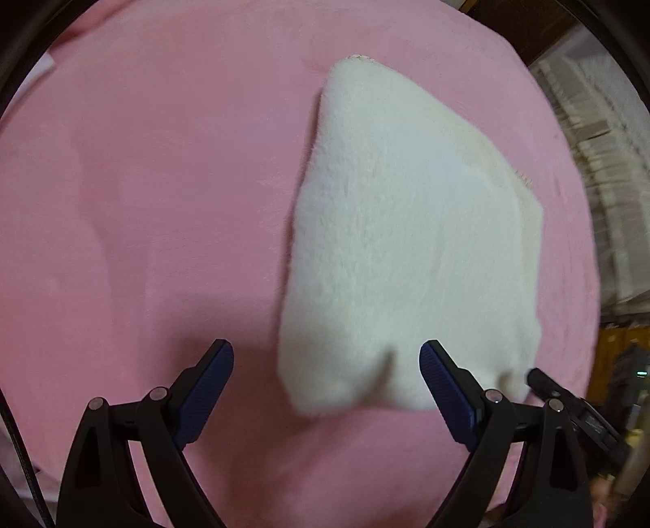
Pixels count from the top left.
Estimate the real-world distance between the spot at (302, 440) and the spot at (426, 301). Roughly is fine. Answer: approximately 16cm
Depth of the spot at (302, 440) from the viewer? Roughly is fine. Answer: approximately 17cm
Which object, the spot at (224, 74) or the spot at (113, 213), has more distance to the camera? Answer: the spot at (224, 74)
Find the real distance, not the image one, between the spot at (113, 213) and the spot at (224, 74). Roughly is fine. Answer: approximately 18cm
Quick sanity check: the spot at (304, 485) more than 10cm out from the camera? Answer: yes
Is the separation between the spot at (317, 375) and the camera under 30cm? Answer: yes
